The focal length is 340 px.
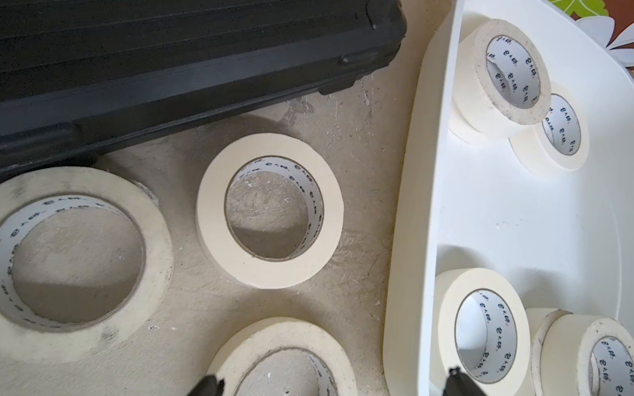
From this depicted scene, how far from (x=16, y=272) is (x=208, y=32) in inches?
7.72

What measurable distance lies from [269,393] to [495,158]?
1.179 ft

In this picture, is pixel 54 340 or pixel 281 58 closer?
pixel 54 340

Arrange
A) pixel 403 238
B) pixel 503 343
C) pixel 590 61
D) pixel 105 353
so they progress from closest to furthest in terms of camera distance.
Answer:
pixel 105 353
pixel 403 238
pixel 503 343
pixel 590 61

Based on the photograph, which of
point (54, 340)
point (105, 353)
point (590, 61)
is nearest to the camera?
point (54, 340)

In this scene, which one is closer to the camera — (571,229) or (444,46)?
(444,46)

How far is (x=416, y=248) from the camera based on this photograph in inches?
10.46

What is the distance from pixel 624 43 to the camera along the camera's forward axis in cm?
59.0

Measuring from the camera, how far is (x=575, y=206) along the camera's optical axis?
45.0 cm

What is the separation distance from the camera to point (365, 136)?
0.358m

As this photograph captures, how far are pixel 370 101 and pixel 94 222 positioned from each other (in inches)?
10.74

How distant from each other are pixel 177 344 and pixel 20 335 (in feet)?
0.295

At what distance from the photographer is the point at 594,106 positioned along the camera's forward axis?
0.448 meters

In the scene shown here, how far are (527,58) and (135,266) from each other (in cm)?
43.6

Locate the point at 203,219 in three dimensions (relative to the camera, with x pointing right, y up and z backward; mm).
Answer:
(-80, -15, -249)

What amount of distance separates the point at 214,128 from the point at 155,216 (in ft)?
0.315

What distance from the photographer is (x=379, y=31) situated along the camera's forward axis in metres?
0.294

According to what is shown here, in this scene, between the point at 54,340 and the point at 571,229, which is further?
the point at 571,229

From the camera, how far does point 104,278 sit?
0.253 metres

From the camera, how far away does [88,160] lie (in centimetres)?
24.9

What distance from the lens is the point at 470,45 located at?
341 millimetres

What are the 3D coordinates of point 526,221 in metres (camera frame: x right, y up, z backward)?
(0.268, -0.028, -0.414)

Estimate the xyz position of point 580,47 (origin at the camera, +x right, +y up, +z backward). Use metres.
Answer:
(0.334, 0.178, -0.406)
